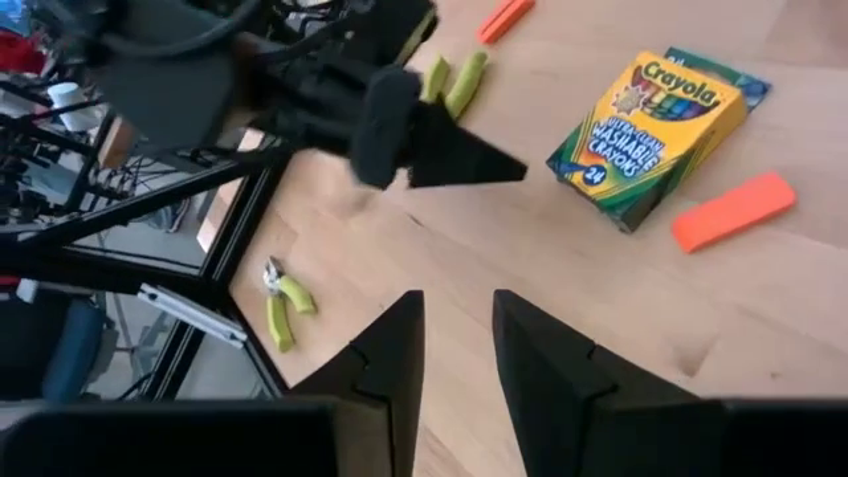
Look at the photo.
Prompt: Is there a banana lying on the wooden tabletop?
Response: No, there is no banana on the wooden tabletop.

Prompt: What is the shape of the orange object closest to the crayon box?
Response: It is a rectangular block.

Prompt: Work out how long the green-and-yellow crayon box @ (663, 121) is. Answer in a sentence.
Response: It comes to about 11.8 cm.

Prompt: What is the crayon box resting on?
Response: The crayon box is resting on a wooden table.

